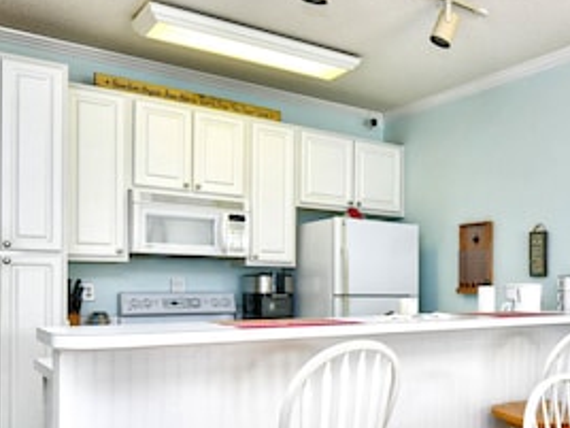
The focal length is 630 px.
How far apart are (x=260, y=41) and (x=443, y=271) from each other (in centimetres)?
210

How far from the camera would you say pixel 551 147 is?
3.73 m

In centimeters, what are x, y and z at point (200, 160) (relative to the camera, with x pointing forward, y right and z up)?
(432, -48, 32)

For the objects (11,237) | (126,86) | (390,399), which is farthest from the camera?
(126,86)

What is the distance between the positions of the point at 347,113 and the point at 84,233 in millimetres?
2271

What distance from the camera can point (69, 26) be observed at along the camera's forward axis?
4.01 metres

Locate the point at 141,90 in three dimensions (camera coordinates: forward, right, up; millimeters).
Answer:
(4381, -834, 750)

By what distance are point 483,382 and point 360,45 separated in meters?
2.15

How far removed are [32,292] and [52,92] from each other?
1.06 m

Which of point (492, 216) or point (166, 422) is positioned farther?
point (492, 216)

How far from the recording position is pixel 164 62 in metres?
4.56

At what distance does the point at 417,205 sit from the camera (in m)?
4.96

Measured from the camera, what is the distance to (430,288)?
4774 millimetres

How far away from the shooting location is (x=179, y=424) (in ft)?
7.15

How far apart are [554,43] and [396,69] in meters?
1.07

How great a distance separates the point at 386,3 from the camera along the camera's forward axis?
10.7 ft

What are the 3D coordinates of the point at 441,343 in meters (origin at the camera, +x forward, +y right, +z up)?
(2.60, 0.67, -0.55)

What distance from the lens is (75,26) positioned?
400cm

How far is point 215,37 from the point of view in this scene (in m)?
3.62

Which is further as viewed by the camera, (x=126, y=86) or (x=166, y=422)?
(x=126, y=86)

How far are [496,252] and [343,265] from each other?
1.05 meters

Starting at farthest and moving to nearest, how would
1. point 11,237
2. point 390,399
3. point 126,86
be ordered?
point 126,86 > point 11,237 > point 390,399
